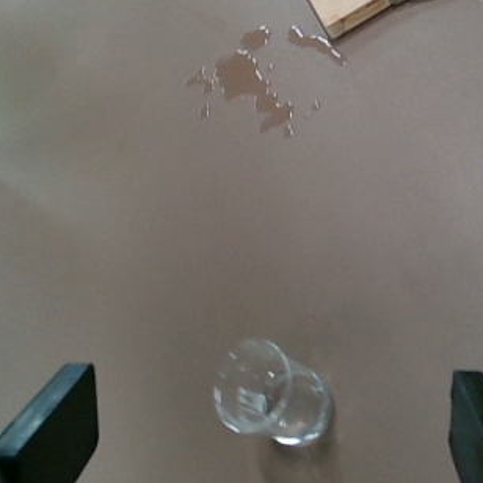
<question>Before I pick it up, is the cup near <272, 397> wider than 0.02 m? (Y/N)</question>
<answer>Y</answer>
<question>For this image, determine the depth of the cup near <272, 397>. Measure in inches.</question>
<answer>Approximately 14.6 in.</answer>
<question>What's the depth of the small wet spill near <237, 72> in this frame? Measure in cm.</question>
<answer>57.5 cm from the camera.</answer>
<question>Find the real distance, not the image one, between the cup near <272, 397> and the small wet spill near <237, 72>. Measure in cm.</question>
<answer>Around 31.0 cm, point to point.</answer>
